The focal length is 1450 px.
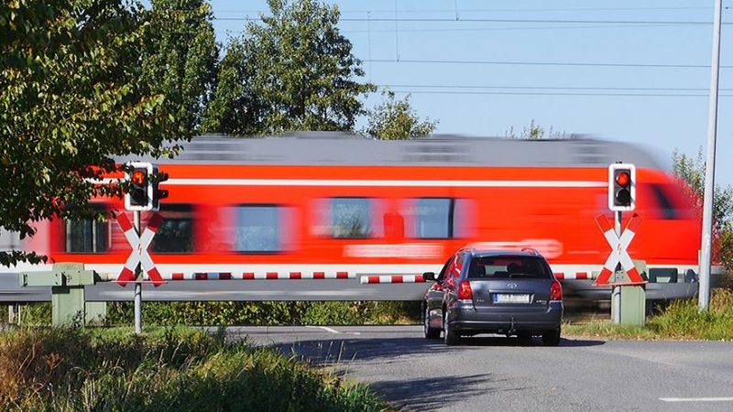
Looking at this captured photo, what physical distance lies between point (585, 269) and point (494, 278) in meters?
10.00

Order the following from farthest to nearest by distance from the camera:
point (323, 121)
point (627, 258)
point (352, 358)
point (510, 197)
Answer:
point (323, 121)
point (510, 197)
point (627, 258)
point (352, 358)

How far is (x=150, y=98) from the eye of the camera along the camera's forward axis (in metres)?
15.0

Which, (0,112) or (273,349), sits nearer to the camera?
(0,112)

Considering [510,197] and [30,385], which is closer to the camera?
[30,385]

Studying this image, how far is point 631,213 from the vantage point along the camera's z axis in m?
30.4

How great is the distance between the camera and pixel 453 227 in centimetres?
3028

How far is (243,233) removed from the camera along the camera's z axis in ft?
98.4

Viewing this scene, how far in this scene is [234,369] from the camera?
1307 centimetres

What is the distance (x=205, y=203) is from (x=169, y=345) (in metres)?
14.7

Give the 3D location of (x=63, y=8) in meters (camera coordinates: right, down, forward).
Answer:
(-2.82, -1.84, 13.52)

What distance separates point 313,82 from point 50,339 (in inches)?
1641

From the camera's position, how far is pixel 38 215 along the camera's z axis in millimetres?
16109

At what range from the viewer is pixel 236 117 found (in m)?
60.2

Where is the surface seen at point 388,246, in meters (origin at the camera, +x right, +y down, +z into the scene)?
(0.47, 0.85, 30.14)

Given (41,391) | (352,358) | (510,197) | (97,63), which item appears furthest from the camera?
(510,197)

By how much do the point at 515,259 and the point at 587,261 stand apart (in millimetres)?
9841

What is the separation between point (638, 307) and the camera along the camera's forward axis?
2470 cm

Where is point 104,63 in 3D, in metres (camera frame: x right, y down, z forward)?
(-2.72, -1.48, 15.11)

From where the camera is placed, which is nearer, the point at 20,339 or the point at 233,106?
the point at 20,339

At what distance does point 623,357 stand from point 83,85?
7763 mm

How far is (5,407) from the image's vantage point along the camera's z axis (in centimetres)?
1162

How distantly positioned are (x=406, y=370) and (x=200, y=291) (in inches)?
564
